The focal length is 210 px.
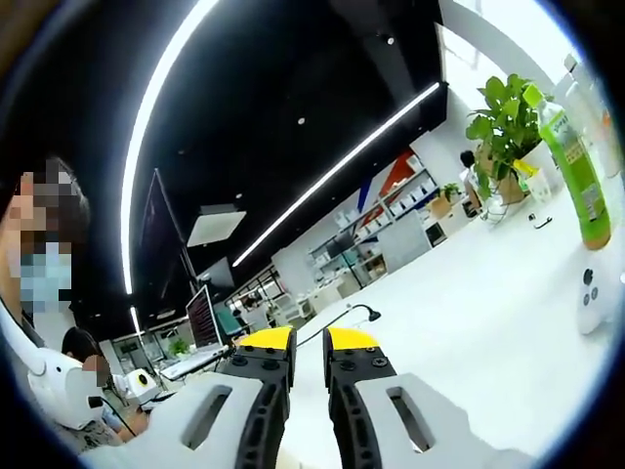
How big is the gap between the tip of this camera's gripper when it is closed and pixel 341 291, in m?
3.867

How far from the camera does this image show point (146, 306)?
4114 millimetres

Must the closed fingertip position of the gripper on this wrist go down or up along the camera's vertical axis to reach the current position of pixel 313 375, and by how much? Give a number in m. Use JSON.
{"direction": "down", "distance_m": 0.251}

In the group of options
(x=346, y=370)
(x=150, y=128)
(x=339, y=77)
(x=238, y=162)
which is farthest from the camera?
(x=238, y=162)

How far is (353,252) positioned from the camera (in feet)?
13.267

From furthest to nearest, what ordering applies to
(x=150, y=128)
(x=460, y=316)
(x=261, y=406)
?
1. (x=150, y=128)
2. (x=460, y=316)
3. (x=261, y=406)

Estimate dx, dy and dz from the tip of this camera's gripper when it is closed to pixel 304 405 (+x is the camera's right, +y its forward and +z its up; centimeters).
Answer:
(-2.2, 12.9, -23.4)

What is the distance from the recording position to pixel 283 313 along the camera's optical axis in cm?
382.8

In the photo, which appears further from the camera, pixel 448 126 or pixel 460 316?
pixel 448 126

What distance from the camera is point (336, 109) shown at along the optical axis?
9.031 ft

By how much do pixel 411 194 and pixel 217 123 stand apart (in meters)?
4.272

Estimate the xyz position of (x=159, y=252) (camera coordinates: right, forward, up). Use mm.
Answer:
(-685, 748, -84)

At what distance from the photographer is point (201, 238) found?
3316mm

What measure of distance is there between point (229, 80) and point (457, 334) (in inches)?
95.83

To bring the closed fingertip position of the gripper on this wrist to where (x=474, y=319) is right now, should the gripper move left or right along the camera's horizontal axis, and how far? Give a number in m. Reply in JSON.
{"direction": "right", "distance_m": 0.229}

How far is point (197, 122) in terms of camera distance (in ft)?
5.930

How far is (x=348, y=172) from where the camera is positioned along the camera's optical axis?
4671 mm

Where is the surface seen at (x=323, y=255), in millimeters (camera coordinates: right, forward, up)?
(343, 5440, -568)

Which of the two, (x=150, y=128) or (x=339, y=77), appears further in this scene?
(x=339, y=77)

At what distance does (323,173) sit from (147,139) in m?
3.193

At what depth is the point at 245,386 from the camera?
0.047m

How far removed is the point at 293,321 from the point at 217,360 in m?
3.380

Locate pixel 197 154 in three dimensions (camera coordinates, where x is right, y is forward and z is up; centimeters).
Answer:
(-144.0, 220.0, 101.0)

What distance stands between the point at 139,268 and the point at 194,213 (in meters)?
1.940

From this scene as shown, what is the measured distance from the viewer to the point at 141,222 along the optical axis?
2.389 meters

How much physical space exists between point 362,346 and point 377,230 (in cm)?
521.1

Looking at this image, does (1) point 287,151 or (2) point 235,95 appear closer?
(2) point 235,95
